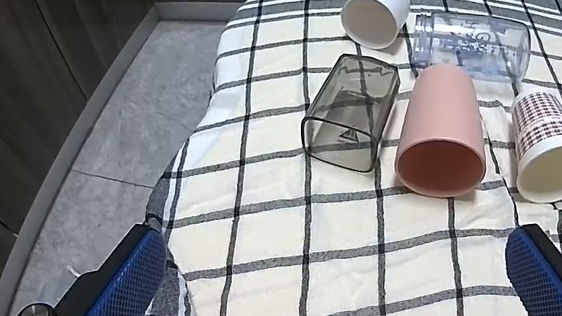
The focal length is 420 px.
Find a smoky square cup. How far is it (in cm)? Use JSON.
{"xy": [351, 111], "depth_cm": 36.7}
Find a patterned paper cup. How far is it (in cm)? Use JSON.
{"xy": [546, 144], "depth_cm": 30.8}
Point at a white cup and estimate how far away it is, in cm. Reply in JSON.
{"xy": [375, 11], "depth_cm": 44.4}
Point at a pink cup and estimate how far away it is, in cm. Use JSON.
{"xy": [442, 131], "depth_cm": 30.8}
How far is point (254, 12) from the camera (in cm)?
53.2
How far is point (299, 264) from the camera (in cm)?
30.9
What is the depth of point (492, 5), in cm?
54.6
